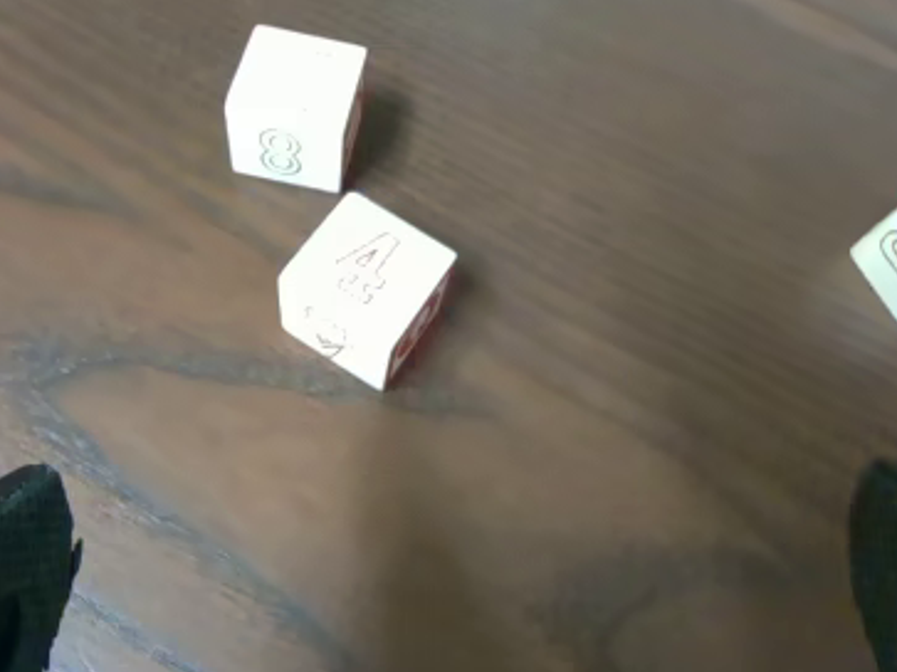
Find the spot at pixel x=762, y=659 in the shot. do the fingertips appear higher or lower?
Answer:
higher
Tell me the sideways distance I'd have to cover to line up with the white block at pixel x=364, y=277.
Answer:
left by 0.019 m
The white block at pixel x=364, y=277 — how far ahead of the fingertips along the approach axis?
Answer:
around 0.084 m
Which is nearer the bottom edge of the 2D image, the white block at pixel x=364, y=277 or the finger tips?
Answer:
the finger tips
